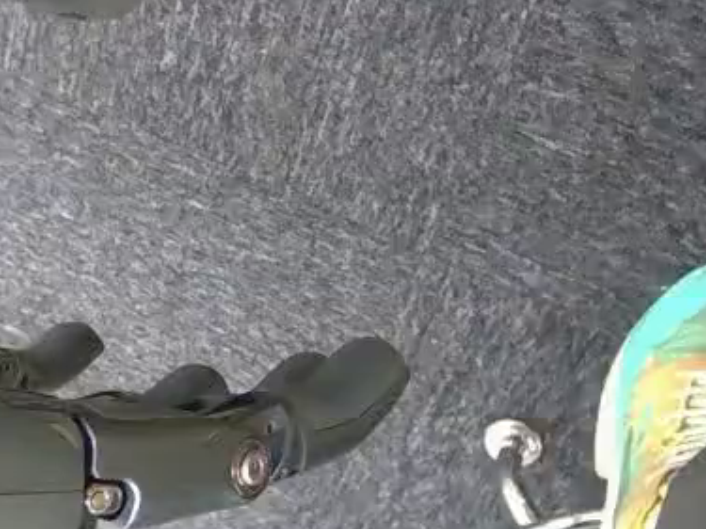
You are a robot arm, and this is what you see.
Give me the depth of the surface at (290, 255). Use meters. 0.721 m
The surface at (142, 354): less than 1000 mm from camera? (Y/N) Y
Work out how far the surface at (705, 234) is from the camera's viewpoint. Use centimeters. 63.0 cm
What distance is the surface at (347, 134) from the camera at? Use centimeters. 66.1 cm
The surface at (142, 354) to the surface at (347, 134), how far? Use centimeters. 32.6 cm
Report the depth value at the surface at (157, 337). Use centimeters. 80.0 cm
